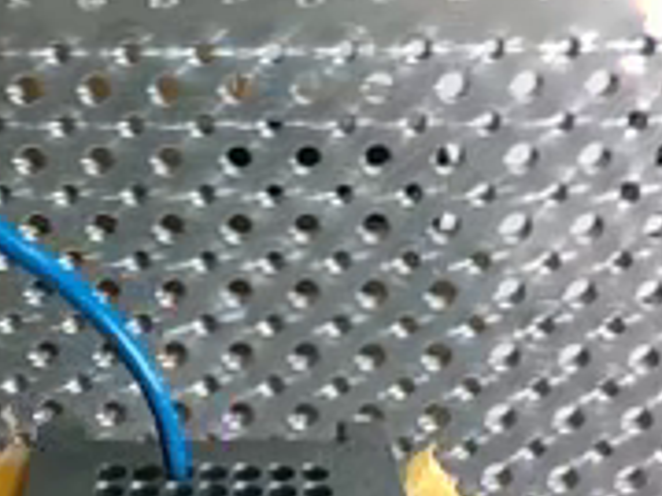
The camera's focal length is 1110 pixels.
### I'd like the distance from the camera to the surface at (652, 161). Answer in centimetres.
Its depth is about 32.9 cm.

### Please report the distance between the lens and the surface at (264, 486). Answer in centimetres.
11.8 cm from the camera.

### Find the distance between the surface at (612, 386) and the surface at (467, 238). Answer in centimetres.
approx 6.6 cm

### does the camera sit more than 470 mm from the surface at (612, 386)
no

